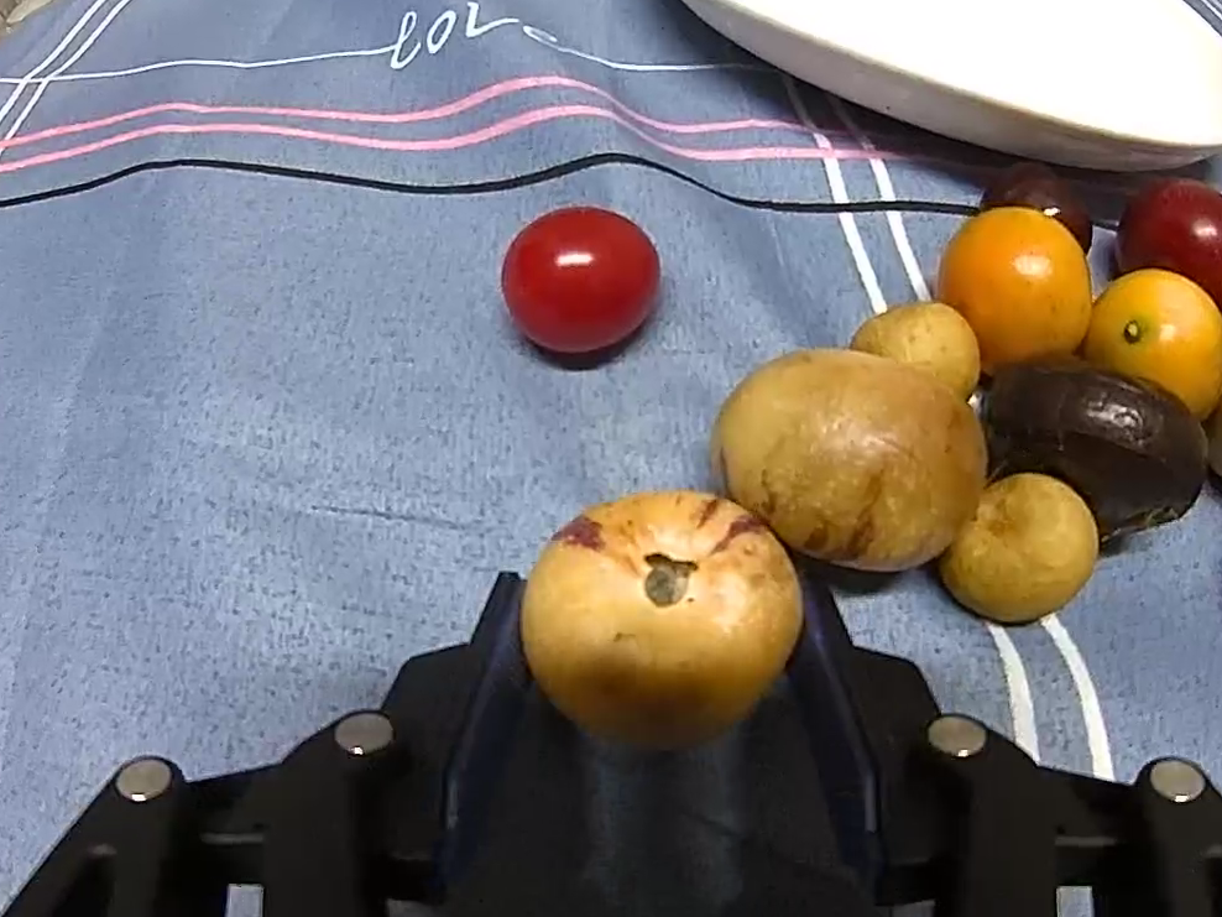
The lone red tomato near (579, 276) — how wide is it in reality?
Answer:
3.2 centimetres
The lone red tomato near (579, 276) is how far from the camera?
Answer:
14.5 centimetres
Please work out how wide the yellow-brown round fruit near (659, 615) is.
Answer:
4.0 centimetres
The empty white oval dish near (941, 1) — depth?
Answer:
27.1 centimetres
